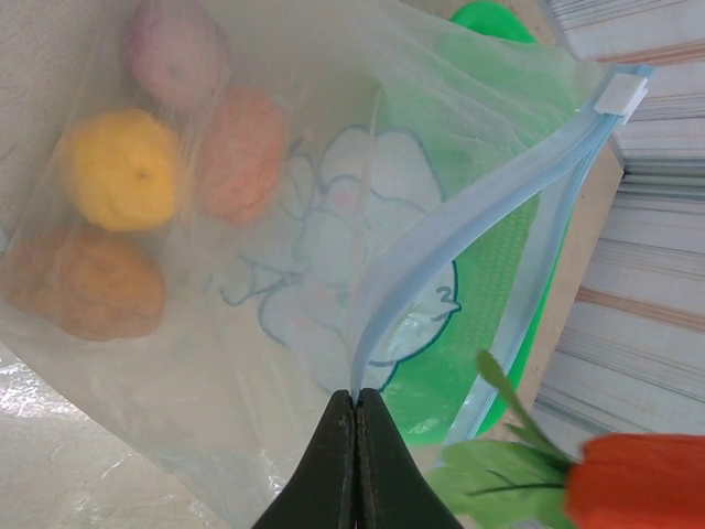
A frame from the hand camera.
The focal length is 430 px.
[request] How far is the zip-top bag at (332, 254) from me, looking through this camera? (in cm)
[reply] 35 cm
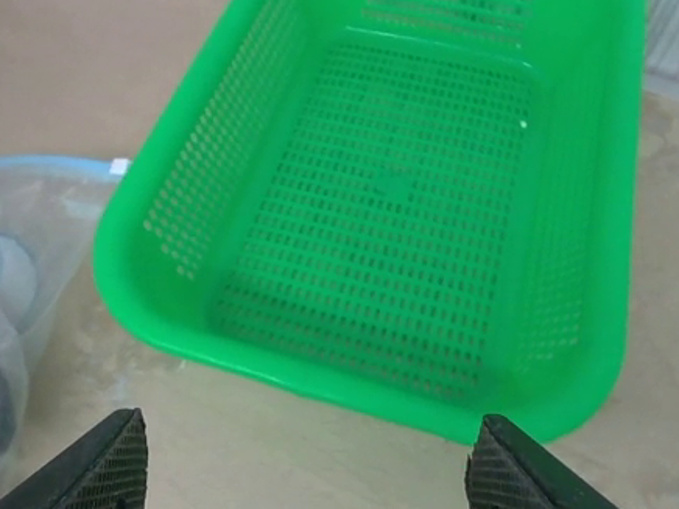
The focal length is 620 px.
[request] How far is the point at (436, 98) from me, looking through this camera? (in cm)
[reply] 49 cm
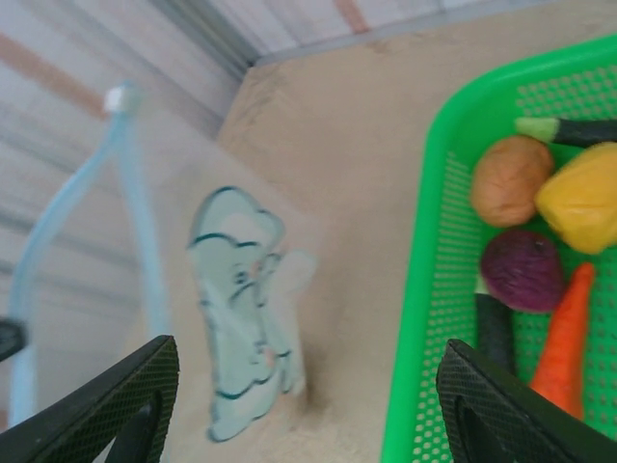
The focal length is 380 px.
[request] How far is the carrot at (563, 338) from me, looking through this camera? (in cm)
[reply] 27 cm
